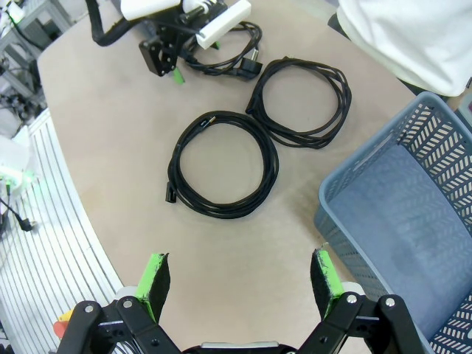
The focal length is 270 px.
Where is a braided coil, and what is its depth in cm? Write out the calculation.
Position in the image: (225, 165)
Endpoints: (206, 214), (243, 114)
Span in pixels = sqrt((243 - 206)^2 + (214 - 114)^2) = 107 px
Real span: about 16.4 cm
Distance from the camera = focal length * real span / span in pixels = 270 * 16.4 / 107 = 41.4 cm
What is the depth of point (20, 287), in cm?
53.7
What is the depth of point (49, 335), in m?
0.485
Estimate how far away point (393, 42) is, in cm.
36.6
